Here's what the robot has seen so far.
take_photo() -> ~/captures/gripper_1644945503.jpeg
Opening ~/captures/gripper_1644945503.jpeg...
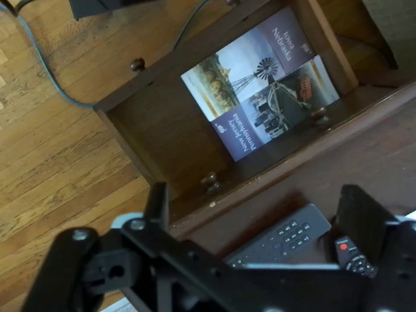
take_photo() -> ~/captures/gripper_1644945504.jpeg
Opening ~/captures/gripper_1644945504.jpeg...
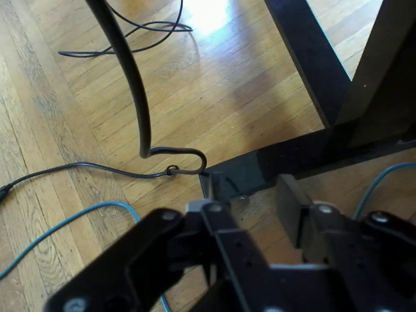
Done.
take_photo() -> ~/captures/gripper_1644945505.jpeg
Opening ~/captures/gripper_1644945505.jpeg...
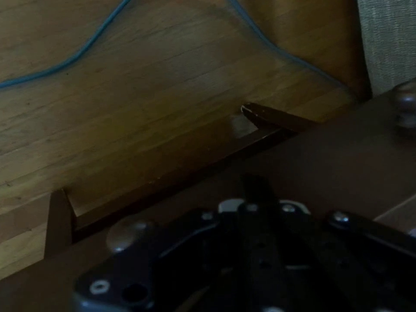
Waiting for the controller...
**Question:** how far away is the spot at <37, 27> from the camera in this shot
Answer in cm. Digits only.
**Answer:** 51.0

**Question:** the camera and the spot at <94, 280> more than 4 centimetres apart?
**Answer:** Yes

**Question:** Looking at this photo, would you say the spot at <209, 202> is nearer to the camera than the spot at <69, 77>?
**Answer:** Yes

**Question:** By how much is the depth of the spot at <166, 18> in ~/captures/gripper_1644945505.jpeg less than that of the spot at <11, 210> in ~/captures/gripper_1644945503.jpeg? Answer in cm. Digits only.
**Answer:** 49.0

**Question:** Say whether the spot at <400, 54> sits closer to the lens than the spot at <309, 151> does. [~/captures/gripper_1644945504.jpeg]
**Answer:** Yes

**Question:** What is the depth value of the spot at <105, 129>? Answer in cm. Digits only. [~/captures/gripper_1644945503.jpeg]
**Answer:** 102.4

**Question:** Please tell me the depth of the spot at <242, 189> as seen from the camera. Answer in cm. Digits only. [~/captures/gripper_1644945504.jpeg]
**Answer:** 60.2

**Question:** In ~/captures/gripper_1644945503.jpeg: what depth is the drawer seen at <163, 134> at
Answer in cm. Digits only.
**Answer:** 58.1

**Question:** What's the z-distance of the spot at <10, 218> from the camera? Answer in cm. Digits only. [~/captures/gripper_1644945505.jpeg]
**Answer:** 58.3

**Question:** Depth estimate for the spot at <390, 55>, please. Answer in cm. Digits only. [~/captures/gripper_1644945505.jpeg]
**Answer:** 67.5

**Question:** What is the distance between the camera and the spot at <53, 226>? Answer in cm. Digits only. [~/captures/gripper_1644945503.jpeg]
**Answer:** 110.0

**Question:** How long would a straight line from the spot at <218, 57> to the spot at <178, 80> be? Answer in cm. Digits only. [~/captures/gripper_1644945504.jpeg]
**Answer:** 12.6

